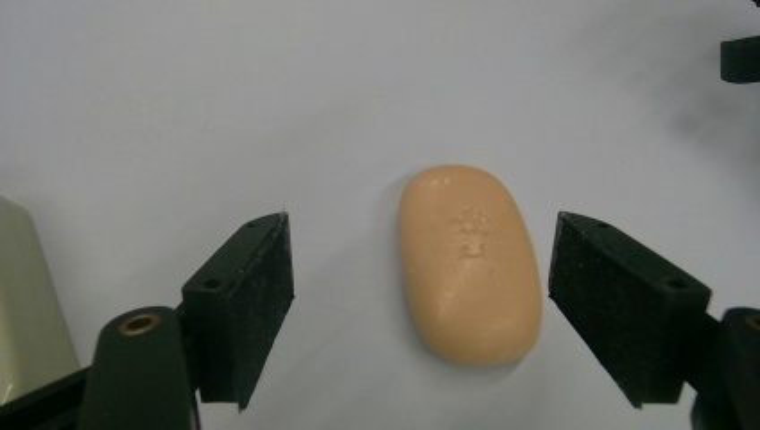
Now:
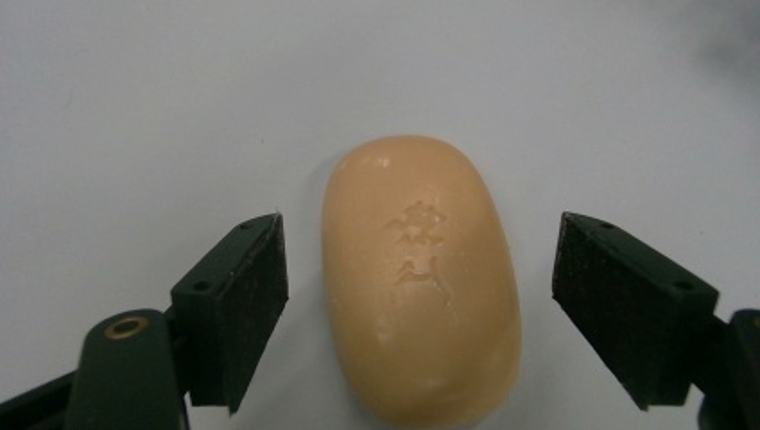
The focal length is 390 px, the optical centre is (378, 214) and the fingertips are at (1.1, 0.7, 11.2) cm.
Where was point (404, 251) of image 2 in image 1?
[462, 238]
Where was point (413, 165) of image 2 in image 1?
[465, 184]
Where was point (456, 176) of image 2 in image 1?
[495, 193]
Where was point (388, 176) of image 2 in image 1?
[448, 190]
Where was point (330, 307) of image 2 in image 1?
[406, 274]
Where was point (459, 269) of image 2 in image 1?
[500, 252]
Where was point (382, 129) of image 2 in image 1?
[436, 162]
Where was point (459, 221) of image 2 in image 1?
[499, 222]
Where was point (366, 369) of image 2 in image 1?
[435, 316]
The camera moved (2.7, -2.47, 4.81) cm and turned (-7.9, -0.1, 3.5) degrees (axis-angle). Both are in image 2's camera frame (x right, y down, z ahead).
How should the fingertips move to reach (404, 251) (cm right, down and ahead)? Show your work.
Same point in image 1: (462, 238)
Lens distortion: small
With the camera's turn undone = (462, 238) rotated by (7.9, 0.1, -3.5) degrees = (463, 179)
Shift in y = 179 - 251 = -72 px
Pixels from centre = 179 - 214 = -35 px
Depth = (focal length * move down - pixels from centre * move ahead) / shift = (390 * (-2.47) - (-35) * 4.81) / (-72) = (-963.3 - (-168.35)) / (-72) = -794.95 / (-72) = 11.0 cm
Right of the camera = (x - centre x) * depth / focal length = (404 - 378) * 11.0 / 390 = 0.7 cm
Down from the camera = (y - centre y) * depth / focal length = (251 - 214) * 11.0 / 390 = 1.0 cm
Offset = (right, down, depth) - fingertips = (0.7, 1.0, 11.0) - (1.1, 0.7, 11.2) = (-0.4, 0.3, -0.2) cm
Between the fingers? yes
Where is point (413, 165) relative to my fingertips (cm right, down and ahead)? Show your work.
Same point in image 1: (465, 184)
Lens distortion: small
With the camera's turn undone = (465, 184) rotated by (7.9, 0.1, -3.5) degrees = (464, 124)
Shift in x = 464 - 413 = 51 px
Pixels from centre = 464 - 378 = 86 px
Depth = (focal length * move right - pixels from centre * move ahead) / shift = (390 * 2.7 - 86 * 4.81) / 51 = (1053 - 413.66) / 51 = 639.34 / 51 = 12.5 cm
Right of the camera = (x - centre x) * depth / focal length = (413 - 378) * 12.5 / 390 = 1.1 cm
Down from the camera = (y - centre y) * depth / focal length = (165 - 214) * 12.5 / 390 = -1.6 cm
Offset = (right, down, depth) - fingertips = (1.1, -1.6, 12.5) - (1.1, 0.7, 11.2) = (0.0, -2.3, 1.3) cm
Between the fingers? no
